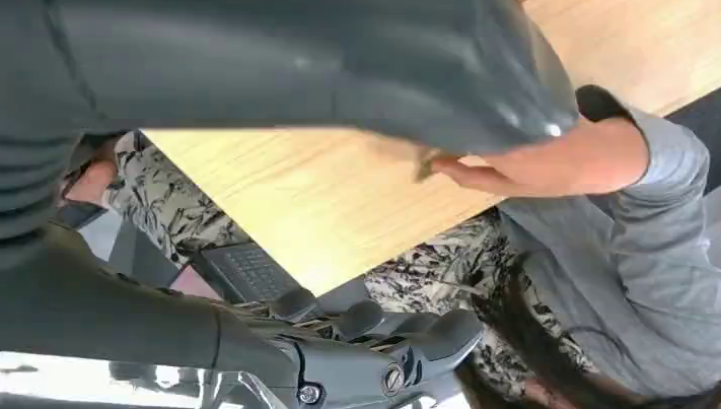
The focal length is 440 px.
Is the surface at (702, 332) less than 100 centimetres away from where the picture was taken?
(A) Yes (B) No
A
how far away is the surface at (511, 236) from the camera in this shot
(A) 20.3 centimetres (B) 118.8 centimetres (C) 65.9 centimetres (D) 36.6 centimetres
C
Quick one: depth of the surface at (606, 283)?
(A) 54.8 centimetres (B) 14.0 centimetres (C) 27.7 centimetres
A
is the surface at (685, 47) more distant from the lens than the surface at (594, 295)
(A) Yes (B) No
B
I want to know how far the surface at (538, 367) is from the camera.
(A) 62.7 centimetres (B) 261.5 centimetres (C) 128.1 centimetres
A
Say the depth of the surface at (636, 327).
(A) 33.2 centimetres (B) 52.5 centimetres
B
